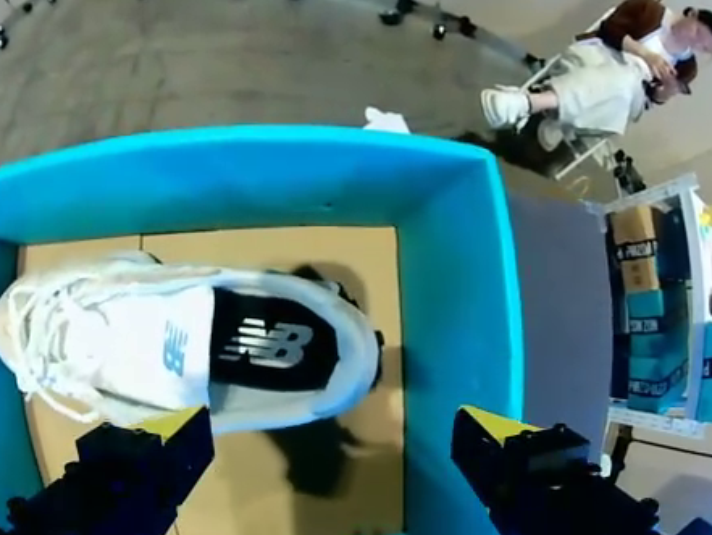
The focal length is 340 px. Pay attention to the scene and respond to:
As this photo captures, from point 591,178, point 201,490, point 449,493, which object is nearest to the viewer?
point 449,493

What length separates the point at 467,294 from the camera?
18.6cm

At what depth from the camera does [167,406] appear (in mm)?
134

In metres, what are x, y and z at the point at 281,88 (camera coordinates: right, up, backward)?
(-0.259, 0.658, -1.097)

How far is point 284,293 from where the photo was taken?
174mm

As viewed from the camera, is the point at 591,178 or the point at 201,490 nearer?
the point at 201,490

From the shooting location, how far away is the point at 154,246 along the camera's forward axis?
235 millimetres

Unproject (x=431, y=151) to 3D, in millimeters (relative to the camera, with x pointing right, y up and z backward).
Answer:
(36, 55, -152)

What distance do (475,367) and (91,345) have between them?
212 mm

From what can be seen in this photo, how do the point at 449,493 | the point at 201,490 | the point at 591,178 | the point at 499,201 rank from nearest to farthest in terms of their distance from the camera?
the point at 499,201 < the point at 449,493 < the point at 201,490 < the point at 591,178

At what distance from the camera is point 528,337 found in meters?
0.32

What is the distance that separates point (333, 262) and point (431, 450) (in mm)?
163

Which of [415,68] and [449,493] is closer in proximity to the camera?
[449,493]

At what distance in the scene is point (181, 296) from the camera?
15.1 centimetres

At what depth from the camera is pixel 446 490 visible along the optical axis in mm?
192

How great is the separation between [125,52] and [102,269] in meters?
1.46

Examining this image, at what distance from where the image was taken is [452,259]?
0.656 feet

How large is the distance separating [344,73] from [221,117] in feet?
1.67

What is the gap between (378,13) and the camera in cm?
130.9

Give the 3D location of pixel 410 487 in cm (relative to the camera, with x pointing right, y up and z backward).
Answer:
(5.0, -18.6, -24.4)

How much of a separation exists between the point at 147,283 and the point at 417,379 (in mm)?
198

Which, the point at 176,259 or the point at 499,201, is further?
the point at 176,259

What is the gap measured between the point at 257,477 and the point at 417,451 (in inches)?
5.16
